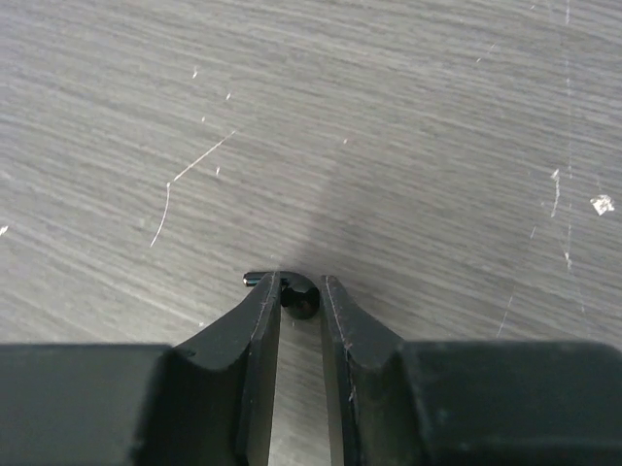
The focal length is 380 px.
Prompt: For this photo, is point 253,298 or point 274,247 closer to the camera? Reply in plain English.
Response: Looks like point 253,298.

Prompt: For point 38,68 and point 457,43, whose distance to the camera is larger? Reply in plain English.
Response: Point 38,68, I'd say.

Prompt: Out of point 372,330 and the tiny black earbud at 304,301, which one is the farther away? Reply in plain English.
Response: The tiny black earbud at 304,301, it's more distant.

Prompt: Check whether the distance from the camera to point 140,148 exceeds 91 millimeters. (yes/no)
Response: Yes.

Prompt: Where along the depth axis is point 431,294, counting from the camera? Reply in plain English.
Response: Maybe 144 millimeters.

